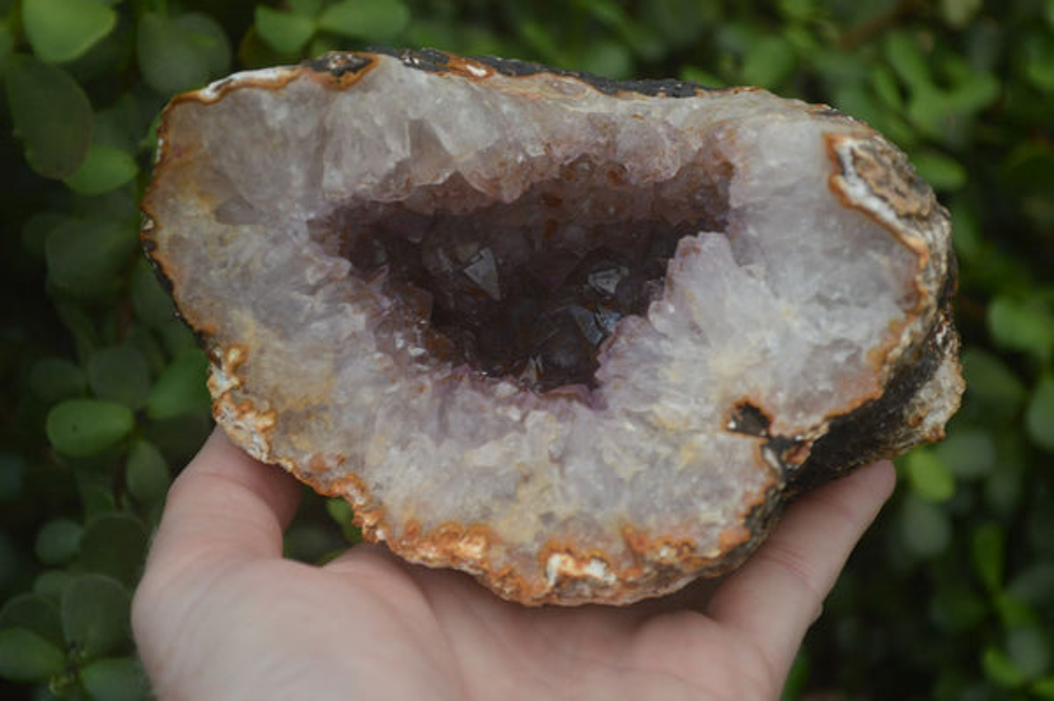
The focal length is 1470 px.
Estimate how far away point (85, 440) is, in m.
0.308
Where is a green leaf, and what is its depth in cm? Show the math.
Pixel: (181, 51)
Endpoints: (137, 53), (229, 50)
Size in pixels = sqrt((229 - 137)**2 + (53 - 50)**2) = 92 px
True size ~ 1.9 cm
Distance = focal length * true size / size in pixels = 1470 * 1.9 / 92 = 30.4 cm
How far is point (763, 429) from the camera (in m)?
0.275
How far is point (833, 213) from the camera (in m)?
0.276
